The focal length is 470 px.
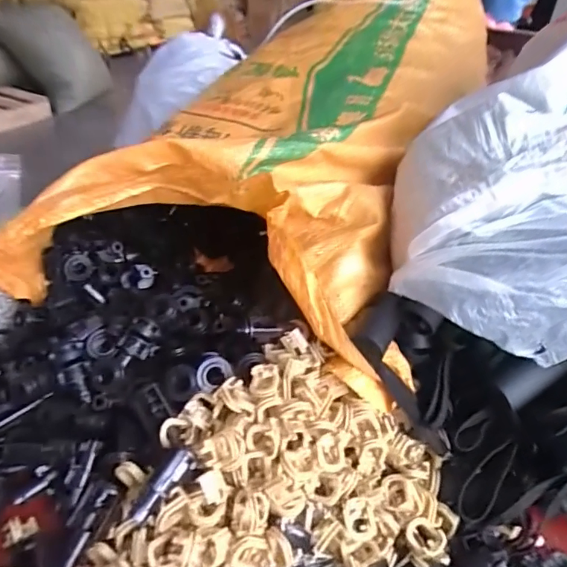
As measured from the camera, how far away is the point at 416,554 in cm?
33.5

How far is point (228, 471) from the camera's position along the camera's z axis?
34.9 cm

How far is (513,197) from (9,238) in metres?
0.424

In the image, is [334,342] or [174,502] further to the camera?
[334,342]

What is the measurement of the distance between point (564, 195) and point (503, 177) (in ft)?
0.159

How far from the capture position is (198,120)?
0.649 meters

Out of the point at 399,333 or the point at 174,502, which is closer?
the point at 174,502

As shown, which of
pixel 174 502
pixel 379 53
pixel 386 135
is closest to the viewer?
pixel 174 502

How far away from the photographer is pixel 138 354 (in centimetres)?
40.3

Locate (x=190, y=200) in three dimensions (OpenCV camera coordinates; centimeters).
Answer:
(-9.2, -8.3, 46.5)

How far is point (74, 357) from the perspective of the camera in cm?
39.6

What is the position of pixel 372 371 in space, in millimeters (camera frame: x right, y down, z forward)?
(73, 72, 387)

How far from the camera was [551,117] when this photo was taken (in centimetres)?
38.9

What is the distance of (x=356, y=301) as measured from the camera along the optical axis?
0.411 metres

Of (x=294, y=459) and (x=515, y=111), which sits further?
(x=515, y=111)

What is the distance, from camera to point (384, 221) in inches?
17.65

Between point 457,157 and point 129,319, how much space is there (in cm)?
32.4

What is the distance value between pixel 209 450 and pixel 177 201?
24.2cm

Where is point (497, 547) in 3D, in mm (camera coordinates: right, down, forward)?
(153, 188, 341)

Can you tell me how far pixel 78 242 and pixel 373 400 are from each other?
14.16 inches

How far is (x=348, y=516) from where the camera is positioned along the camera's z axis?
1.125 ft

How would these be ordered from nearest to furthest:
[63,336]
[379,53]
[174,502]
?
[174,502]
[63,336]
[379,53]

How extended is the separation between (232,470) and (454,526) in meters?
0.173
